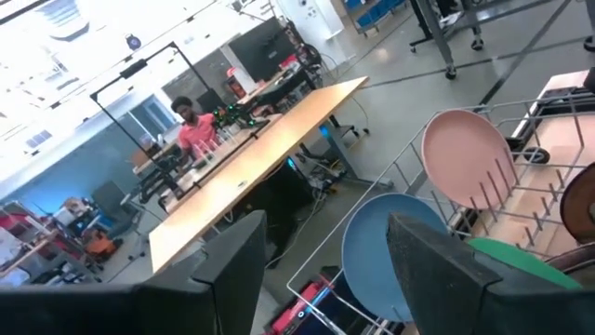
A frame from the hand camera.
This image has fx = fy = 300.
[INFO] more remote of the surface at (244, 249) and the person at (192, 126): the person at (192, 126)
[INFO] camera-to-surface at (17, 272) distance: 12.7 feet
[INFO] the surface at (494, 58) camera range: 9.5 feet
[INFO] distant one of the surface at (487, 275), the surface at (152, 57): the surface at (152, 57)
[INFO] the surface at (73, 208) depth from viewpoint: 13.9 feet
